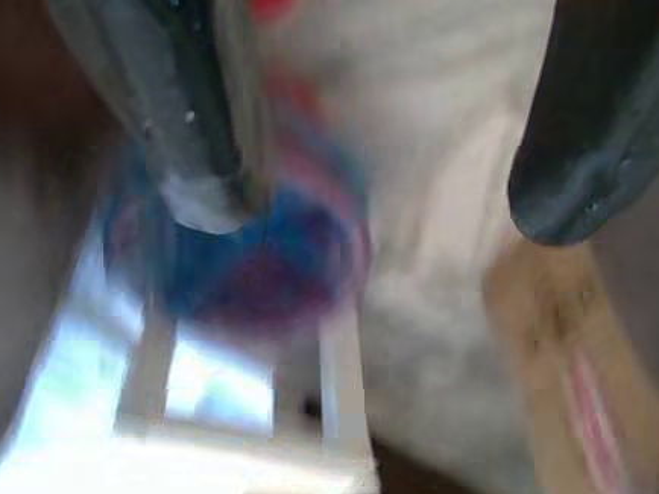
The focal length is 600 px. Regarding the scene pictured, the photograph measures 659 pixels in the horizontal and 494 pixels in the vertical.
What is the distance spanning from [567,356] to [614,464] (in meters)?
0.155

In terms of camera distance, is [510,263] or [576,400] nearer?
[576,400]

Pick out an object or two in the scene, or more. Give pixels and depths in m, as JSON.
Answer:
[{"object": "blurred blue-purple bin", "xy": [242, 256], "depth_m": 0.764}, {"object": "white table", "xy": [236, 464], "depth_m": 0.782}]

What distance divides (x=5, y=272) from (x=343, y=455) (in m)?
0.653

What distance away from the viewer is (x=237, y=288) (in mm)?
767

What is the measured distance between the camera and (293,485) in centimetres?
82.5

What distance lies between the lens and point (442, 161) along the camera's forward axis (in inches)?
35.02

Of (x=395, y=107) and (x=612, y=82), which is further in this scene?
(x=395, y=107)

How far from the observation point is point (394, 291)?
3.536ft

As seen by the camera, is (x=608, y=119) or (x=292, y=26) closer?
(x=608, y=119)

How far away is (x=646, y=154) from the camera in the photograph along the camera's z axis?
0.224ft

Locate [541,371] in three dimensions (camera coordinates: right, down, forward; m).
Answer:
(0.306, 0.180, 0.863)

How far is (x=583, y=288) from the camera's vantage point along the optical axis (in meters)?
0.841

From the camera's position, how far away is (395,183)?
3.004ft

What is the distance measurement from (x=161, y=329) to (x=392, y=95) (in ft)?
1.508

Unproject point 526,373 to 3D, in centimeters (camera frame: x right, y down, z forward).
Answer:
(29.1, 18.6, 88.3)

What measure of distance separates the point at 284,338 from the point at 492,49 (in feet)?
1.518

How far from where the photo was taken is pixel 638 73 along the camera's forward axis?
6.0 cm
